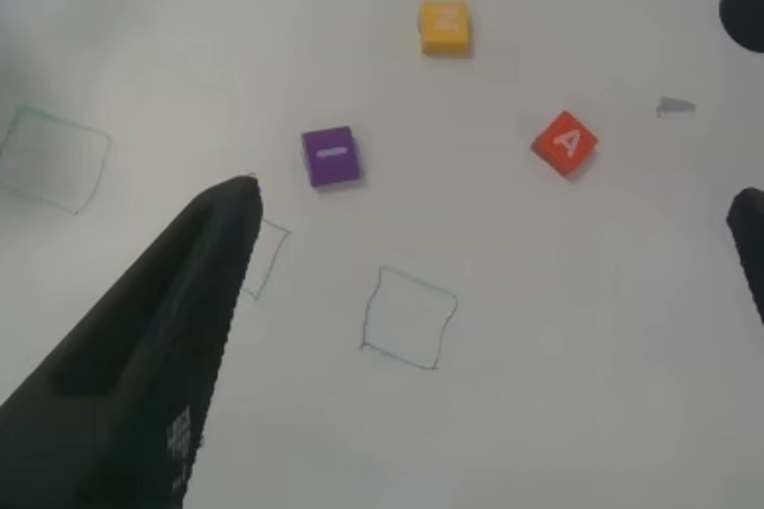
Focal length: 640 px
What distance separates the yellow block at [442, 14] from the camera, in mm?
Around 410mm.

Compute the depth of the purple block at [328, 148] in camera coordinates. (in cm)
Around 38.1cm.

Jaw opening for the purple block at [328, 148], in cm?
Around 2.9cm.

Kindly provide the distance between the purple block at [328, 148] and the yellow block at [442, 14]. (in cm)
Around 11.6cm.

